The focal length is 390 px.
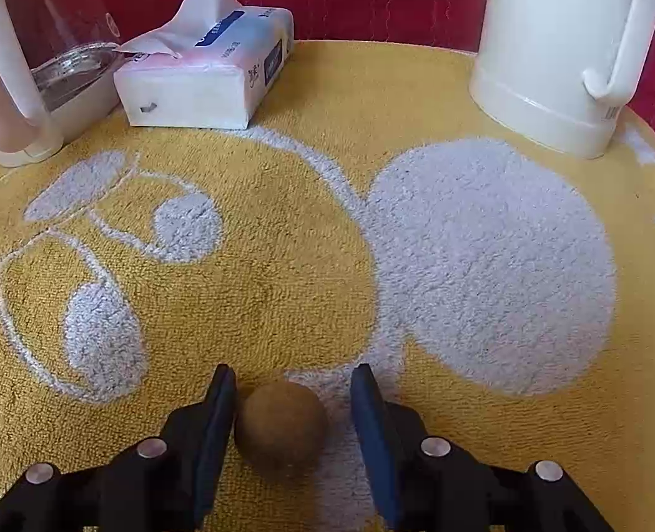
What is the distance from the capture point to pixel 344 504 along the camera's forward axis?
10.0 centimetres

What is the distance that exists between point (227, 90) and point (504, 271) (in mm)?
174

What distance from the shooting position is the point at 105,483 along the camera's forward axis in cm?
5.7

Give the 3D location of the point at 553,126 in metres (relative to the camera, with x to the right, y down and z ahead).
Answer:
(0.153, -0.093, 0.213)

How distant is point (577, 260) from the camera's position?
0.157m

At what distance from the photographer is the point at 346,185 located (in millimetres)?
184

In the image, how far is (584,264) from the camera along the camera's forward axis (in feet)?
0.513

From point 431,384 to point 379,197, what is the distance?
92 millimetres

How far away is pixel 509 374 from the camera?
0.126 metres

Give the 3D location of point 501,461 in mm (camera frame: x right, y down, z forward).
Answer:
(59, 64, 107)

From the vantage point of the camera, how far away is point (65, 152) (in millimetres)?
215

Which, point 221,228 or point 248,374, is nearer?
point 248,374

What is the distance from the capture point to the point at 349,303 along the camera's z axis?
142 mm

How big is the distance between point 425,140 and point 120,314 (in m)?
0.186

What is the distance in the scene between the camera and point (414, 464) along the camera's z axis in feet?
0.247

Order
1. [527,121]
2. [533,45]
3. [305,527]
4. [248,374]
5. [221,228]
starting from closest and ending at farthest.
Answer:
1. [305,527]
2. [248,374]
3. [221,228]
4. [533,45]
5. [527,121]

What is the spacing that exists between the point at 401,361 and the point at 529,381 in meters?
0.050

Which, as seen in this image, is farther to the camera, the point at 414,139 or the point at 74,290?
the point at 414,139

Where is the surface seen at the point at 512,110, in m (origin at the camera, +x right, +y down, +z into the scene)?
(0.130, -0.107, 0.228)

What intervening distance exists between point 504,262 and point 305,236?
88 millimetres

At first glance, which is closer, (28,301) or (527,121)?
(28,301)

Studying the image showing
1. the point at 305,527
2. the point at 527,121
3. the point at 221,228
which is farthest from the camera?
the point at 527,121

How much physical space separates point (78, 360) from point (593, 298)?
8.74 inches
